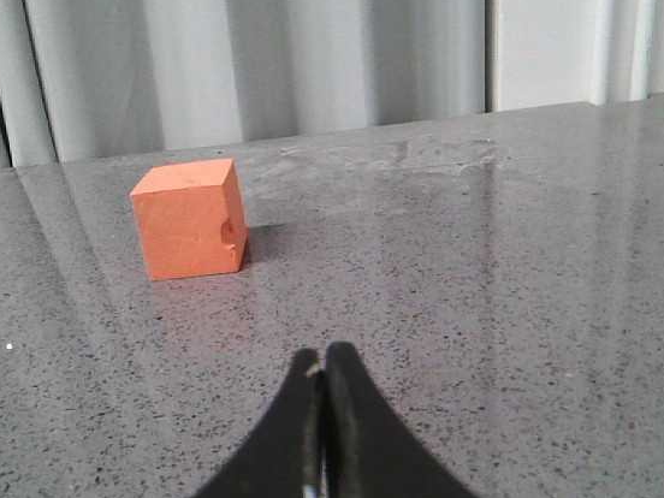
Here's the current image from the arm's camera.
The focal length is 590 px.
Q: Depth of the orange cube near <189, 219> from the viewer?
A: 37.6cm.
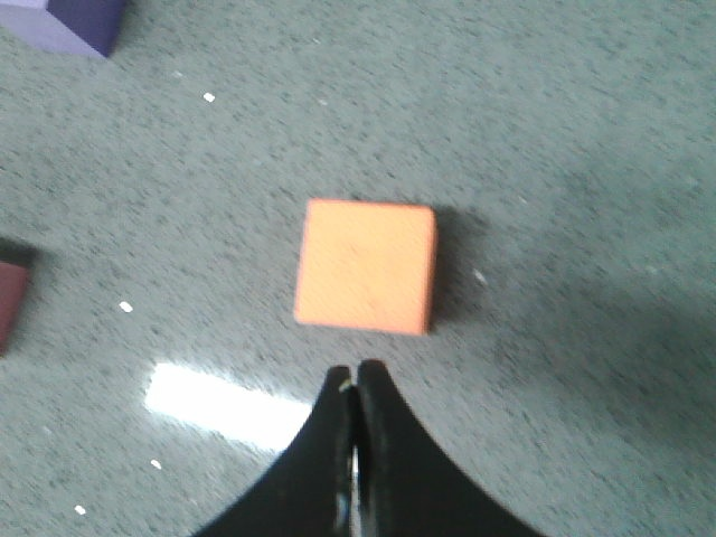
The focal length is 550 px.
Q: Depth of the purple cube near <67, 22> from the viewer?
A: 32.9cm.
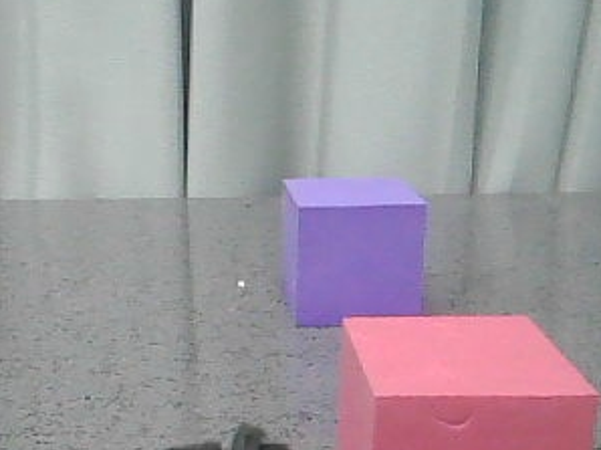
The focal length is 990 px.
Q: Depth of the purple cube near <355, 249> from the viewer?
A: 46.4cm.
